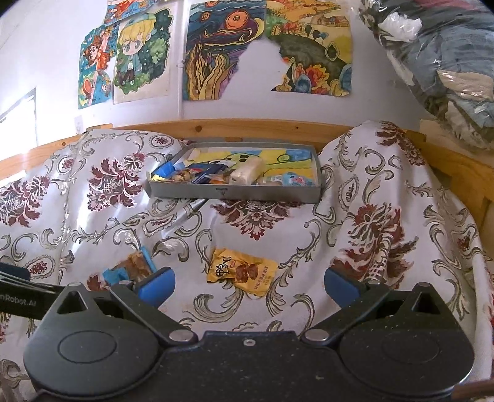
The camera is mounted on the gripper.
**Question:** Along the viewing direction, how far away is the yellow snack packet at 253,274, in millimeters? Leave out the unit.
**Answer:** 330

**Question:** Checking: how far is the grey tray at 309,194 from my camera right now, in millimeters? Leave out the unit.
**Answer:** 411

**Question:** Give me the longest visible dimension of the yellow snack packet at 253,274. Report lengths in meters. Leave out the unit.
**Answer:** 0.095

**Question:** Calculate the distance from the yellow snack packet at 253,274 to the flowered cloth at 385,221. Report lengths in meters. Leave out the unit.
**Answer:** 0.199

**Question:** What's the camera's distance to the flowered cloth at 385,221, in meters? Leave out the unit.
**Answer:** 0.260

